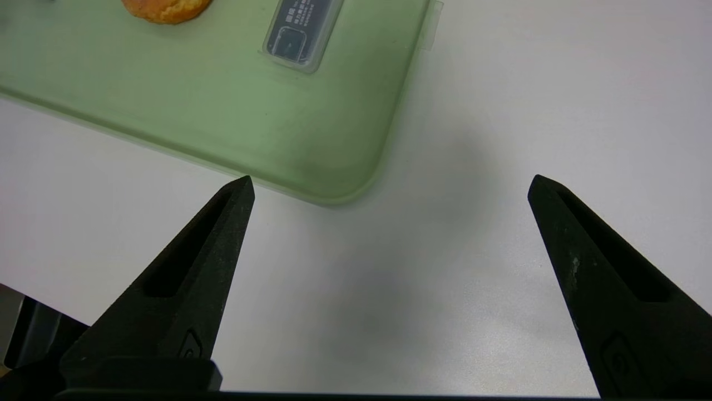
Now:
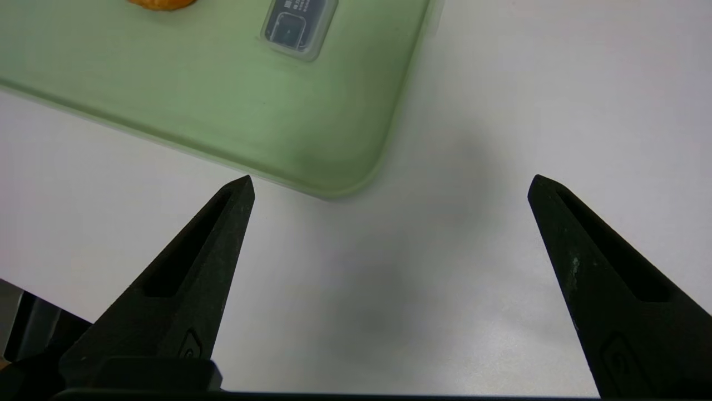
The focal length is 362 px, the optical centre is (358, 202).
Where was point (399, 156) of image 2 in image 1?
[396, 163]
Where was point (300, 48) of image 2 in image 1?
[301, 60]
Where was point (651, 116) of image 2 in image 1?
[638, 125]
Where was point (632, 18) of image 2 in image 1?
[618, 32]
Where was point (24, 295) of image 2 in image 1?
[25, 300]
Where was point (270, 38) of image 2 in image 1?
[272, 51]
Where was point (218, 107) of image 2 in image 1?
[221, 117]
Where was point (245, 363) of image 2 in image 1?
[246, 367]
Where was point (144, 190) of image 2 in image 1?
[148, 197]
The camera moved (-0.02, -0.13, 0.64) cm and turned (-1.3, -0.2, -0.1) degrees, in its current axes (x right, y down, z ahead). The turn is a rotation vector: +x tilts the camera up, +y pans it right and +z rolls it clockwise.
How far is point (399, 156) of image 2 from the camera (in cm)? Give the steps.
Same point in image 1: (396, 163)
Lens distortion: small
Corrected for the turn = (396, 163) rotated by (1.3, 0.2, 0.1) degrees = (397, 155)
Parallax in x = 397 - 399 = -2 px, too small to triangulate
Estimated depth: about 21.5 cm
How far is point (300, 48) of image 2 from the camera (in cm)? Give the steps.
Same point in image 1: (301, 60)
Lens distortion: small
Corrected for the turn = (301, 60) rotated by (1.3, 0.2, 0.1) degrees = (302, 50)
Parallax in x = 302 - 300 = 2 px, too small to triangulate
Estimated depth: about 21.3 cm
